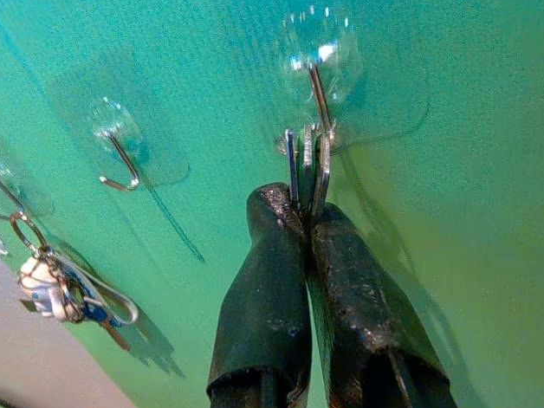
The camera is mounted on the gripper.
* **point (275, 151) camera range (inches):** 4.9
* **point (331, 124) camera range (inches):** 4.4
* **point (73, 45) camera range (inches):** 5.2
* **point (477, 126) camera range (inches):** 3.8
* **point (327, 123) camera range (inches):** 4.4
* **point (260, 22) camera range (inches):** 4.1
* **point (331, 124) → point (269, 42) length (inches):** 1.2
